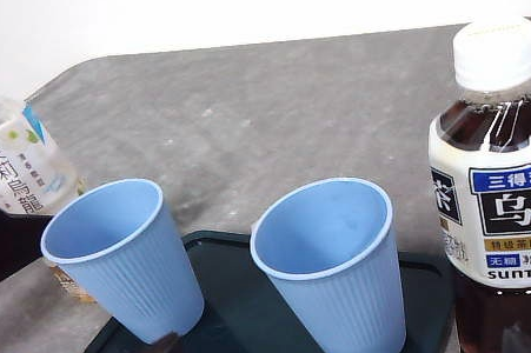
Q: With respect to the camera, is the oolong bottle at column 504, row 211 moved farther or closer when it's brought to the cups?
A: farther
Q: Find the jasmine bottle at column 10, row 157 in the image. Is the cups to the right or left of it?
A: right
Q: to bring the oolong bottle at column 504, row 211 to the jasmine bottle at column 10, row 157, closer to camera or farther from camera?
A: farther
